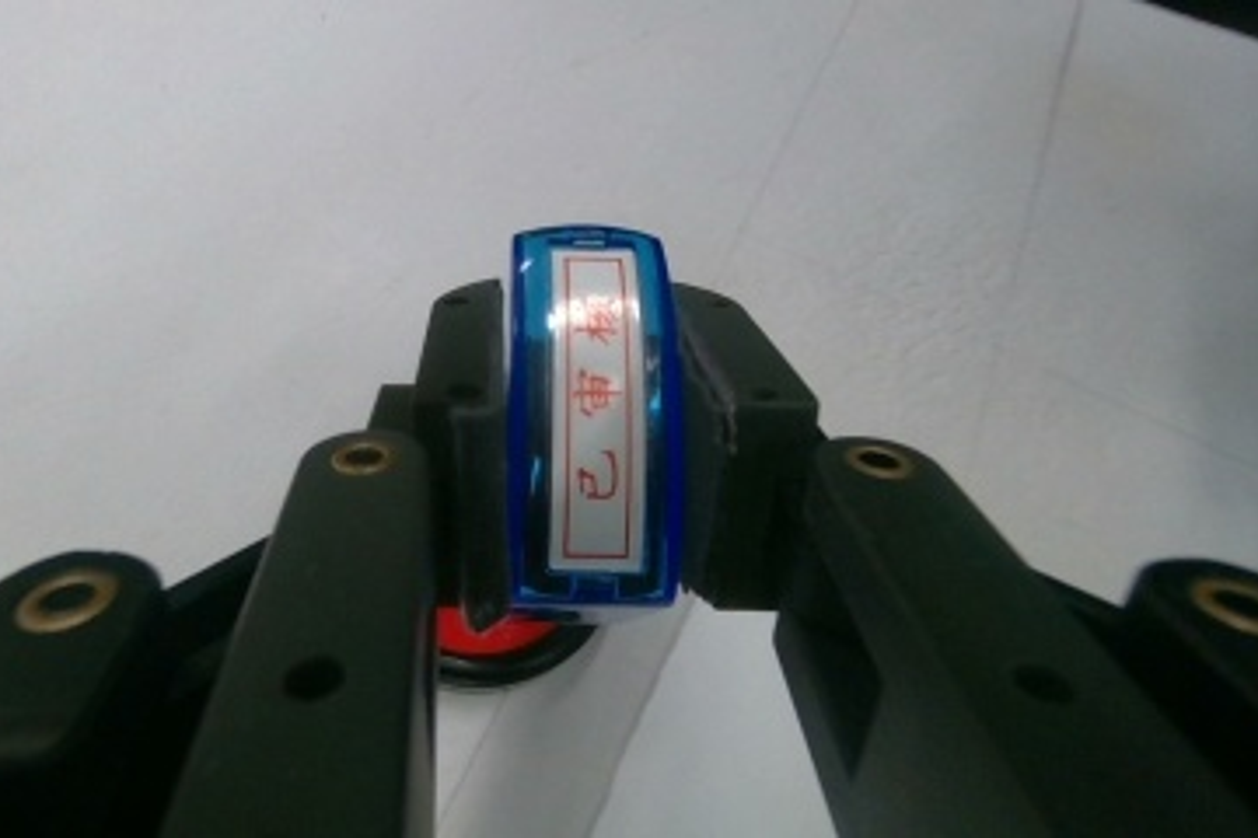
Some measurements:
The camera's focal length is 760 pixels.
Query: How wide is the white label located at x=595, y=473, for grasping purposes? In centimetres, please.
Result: 1.1
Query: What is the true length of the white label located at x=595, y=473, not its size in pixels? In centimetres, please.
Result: 4.4
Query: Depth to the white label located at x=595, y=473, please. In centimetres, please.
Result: 9.8
